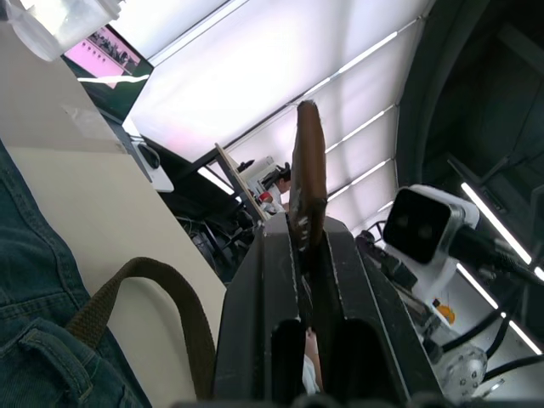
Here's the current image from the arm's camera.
(1) Looking at this photo, what's the depth of the surface at [62, 315]? (in centimeters)
Solution: Approximately 23.9 centimeters.
(2) Is it the case that the surface at [455, 264] is closer to the camera than the surface at [55, 20]? Answer yes or no.
Solution: yes
(3) For this image, determine the depth of the surface at [416, 342]. (in centimeters)
Solution: 6.0 centimeters from the camera.
(4) Depth difference? the surface at [24, 190] vs. the surface at [321, 239]. (in centimeters)
Solution: My estimate is 20.9 centimeters.
(5) What depth does the camera see the surface at [410, 261] at? (in centimeters)
Solution: It's 22.1 centimeters away.
(6) How much distance lies between the surface at [55, 20] and the surface at [410, 261], point to point? (in centimeters)
Solution: Straight line: 55.4 centimeters.
